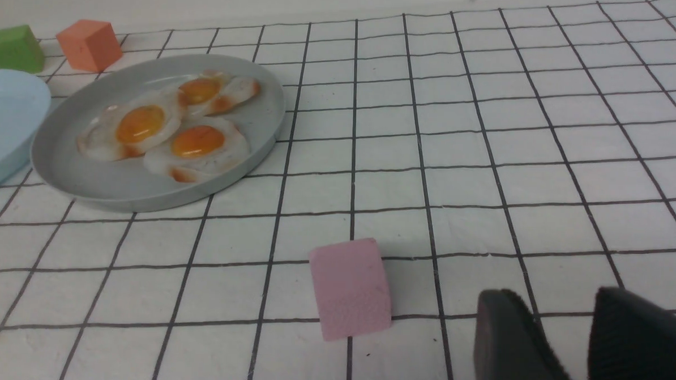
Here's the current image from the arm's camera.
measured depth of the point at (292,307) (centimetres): 28
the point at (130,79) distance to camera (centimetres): 45
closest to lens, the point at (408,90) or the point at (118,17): point at (408,90)
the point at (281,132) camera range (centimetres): 40
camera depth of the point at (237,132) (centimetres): 39
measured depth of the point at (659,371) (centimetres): 9
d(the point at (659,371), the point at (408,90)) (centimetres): 35
